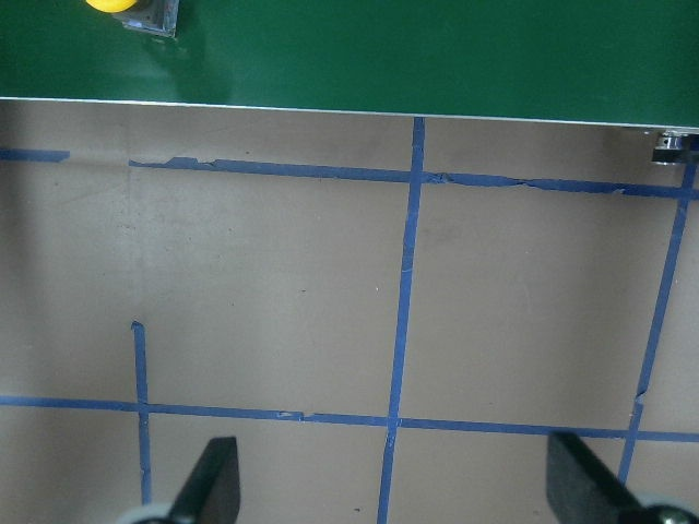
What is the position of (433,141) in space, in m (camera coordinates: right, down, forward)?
(0.070, -0.103, 0.435)

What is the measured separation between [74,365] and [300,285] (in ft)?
0.76

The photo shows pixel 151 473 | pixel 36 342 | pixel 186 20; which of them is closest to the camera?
pixel 186 20

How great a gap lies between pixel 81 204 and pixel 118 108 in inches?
3.61

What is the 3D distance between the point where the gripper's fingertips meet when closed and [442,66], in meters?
0.28

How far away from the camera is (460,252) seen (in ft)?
1.50

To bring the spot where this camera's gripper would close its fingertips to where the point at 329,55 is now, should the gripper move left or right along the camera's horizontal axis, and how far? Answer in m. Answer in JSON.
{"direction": "left", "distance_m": 0.027}

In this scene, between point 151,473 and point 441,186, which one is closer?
point 441,186

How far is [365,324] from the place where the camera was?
475 millimetres

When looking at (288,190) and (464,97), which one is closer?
(464,97)

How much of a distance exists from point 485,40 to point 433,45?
0.04 meters

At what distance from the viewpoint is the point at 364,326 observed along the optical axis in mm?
476

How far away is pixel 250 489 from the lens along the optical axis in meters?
0.52

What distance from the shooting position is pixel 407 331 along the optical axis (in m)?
0.48

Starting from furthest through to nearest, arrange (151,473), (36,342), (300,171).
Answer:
(151,473), (36,342), (300,171)

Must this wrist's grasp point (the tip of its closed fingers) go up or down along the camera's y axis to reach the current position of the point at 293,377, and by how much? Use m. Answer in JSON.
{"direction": "down", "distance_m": 0.053}

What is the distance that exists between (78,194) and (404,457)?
394mm

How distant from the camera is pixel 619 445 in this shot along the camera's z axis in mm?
505

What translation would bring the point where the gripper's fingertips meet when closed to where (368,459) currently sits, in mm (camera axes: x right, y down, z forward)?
(5, 140, 349)

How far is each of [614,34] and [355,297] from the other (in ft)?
0.94

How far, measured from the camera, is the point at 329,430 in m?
0.50

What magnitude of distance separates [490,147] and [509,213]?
0.06m

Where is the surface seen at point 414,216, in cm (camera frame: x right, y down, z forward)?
(5.6, -4.0, 45.0)

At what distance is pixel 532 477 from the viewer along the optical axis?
514mm

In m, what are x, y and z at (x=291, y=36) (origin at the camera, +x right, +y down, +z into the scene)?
(-0.042, -0.155, 0.349)

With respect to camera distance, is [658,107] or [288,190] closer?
[658,107]

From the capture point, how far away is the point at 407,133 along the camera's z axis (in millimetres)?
433
